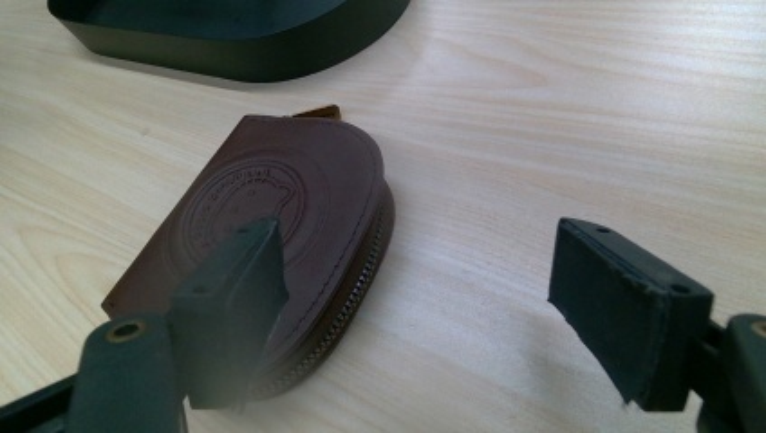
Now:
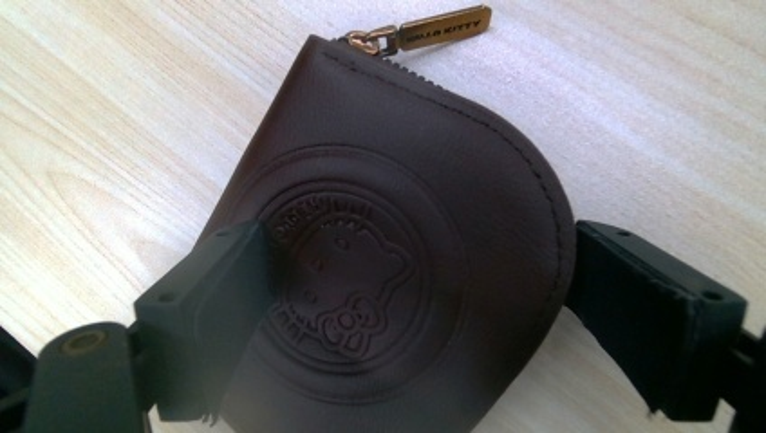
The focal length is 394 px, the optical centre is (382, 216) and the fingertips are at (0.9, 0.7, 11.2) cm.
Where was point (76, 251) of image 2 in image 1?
[51, 310]
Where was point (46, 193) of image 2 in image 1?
[47, 271]
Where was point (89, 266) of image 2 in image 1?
[59, 318]
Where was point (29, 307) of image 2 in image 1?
out of view
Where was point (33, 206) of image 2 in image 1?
[31, 283]
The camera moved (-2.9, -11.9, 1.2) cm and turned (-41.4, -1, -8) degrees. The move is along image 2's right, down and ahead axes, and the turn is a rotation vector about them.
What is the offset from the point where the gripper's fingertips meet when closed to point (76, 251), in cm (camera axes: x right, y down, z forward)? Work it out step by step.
Match in image 1: (51, 310)
Lens distortion: small
Without the rotation = (51, 310) rotated by (41.4, 1, 8) degrees = (25, -49)
Disparity in y = -49 - 251 = -300 px
Pixels from centre = -49 - 216 = -265 px
Depth = (focal length * move down - pixels from centre * move ahead) / disparity = (394 * (-11.9) - (-265) * 1.2) / (-300) = (-4688.6 - (-318)) / (-300) = -4370.6 / (-300) = 14.6 cm
Right of the camera ≈ -11.5 cm
Down from the camera ≈ 1.3 cm
From the fingertips = (right, down, depth) - fingertips = (-11.5, 1.3, 14.6) - (0.9, 0.7, 11.2) = (-12.4, 0.6, 3.4) cm
Would closing now pinch that exact spot? no
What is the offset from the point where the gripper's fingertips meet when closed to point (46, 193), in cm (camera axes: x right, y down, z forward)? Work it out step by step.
Match in image 1: (47, 271)
Lens distortion: small
Without the rotation = (47, 271) rotated by (41.4, 1, 8) degrees = (-2, -107)
Disparity in y = -107 - 193 = -300 px
Pixels from centre = -107 - 216 = -323 px
Depth = (focal length * move down - pixels from centre * move ahead) / disparity = (394 * (-11.9) - (-323) * 1.2) / (-300) = (-4688.6 - (-387.6)) / (-300) = -4301 / (-300) = 14.3 cm
Right of the camera = (x - centre x) * depth / focal length = (46 - 382) * 14.3 / 394 = -12.2 cm
Down from the camera = (y - centre y) * depth / focal length = (193 - 216) * 14.3 / 394 = -0.8 cm
From the fingertips = (right, down, depth) - fingertips = (-12.2, -0.8, 14.3) - (0.9, 0.7, 11.2) = (-13.1, -1.5, 3.1) cm
Would closing now pinch that exact spot? no
